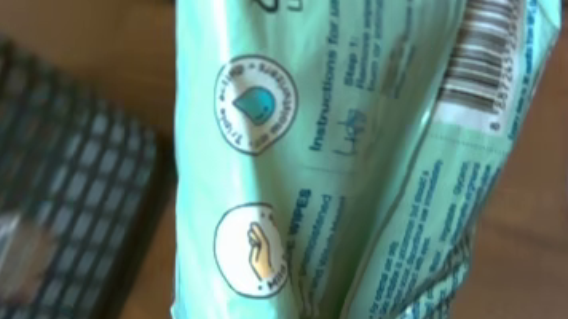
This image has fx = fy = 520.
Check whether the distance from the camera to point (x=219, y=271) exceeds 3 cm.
yes

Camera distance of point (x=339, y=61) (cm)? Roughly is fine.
Around 9 cm.

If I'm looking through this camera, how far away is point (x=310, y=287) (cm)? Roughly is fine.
Point (x=310, y=287) sits about 9 cm away.

